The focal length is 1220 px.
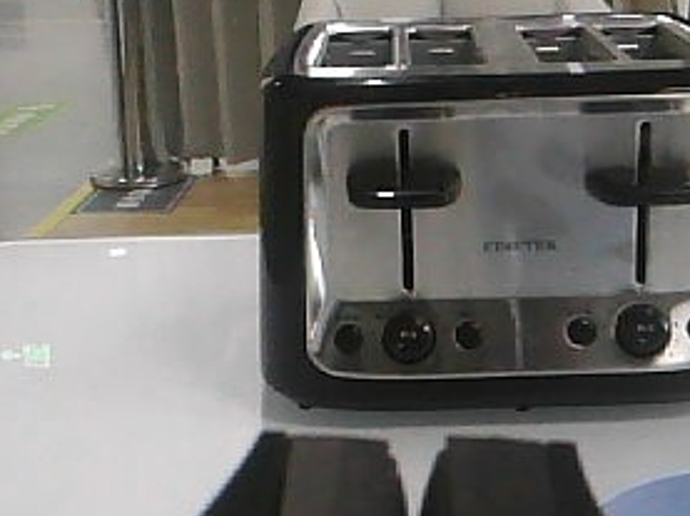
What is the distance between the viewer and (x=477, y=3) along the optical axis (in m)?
1.585

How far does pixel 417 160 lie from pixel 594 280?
106 millimetres

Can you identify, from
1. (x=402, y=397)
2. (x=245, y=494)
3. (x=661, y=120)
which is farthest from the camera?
(x=402, y=397)

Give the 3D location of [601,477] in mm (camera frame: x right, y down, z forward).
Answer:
(117, 100, 551)

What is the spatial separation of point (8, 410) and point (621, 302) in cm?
32.4

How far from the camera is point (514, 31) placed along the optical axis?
0.718 m

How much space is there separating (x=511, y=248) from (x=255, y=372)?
17.9 centimetres

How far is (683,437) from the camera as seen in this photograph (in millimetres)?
585

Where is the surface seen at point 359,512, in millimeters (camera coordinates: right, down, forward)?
(1, 21, 102)

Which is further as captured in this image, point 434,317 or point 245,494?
point 434,317

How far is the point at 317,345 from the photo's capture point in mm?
602

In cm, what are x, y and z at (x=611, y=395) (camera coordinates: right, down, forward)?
(13.2, 6.8, 59.8)

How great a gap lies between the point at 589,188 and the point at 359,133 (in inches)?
4.40

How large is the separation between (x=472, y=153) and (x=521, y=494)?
1.564 feet

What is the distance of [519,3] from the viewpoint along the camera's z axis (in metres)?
1.573

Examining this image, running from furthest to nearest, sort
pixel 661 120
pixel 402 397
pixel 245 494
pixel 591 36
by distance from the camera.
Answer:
1. pixel 591 36
2. pixel 402 397
3. pixel 661 120
4. pixel 245 494

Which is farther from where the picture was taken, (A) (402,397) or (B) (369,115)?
(A) (402,397)

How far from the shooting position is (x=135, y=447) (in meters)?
0.605

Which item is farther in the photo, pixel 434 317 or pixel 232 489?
pixel 434 317

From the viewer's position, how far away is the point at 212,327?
0.758 metres

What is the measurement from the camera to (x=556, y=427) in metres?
0.598

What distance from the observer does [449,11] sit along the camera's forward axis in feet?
5.238

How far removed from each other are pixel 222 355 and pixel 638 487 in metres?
0.334
